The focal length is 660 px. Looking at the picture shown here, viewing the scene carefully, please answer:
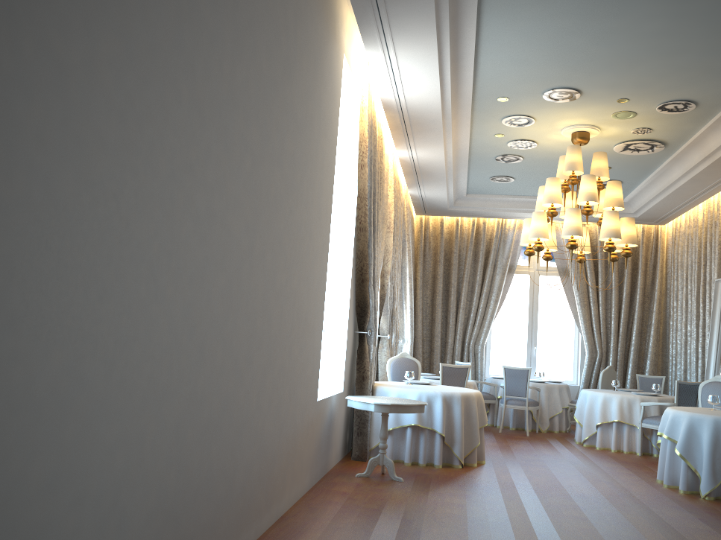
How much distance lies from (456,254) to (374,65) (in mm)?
7521

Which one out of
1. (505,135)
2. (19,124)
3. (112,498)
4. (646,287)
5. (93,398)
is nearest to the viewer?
(19,124)

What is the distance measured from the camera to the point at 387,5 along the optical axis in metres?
5.38

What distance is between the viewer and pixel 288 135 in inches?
179

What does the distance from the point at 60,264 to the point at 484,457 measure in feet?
21.8

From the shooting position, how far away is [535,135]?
29.9ft

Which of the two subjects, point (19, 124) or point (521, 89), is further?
point (521, 89)

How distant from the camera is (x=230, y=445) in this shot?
3.70 m

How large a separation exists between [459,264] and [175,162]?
37.5 feet

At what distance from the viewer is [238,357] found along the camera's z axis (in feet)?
12.3

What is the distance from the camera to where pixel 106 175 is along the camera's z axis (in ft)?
7.45

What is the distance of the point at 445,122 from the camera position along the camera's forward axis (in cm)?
822

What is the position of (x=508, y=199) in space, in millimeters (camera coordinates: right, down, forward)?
(2872, -1357, 12783)

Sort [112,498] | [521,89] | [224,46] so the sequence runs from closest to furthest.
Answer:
[112,498] → [224,46] → [521,89]

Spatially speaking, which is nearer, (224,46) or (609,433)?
(224,46)

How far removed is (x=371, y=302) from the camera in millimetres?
7767

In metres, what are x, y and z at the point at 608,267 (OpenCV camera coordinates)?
(5.02, -0.05, 13.35)

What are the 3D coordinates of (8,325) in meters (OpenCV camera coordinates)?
(-0.97, 0.15, 1.82)

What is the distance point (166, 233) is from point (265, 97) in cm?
154

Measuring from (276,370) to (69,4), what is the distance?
2963 mm

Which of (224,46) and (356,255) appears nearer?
(224,46)

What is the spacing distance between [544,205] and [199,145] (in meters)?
6.35

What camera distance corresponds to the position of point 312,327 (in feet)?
18.3
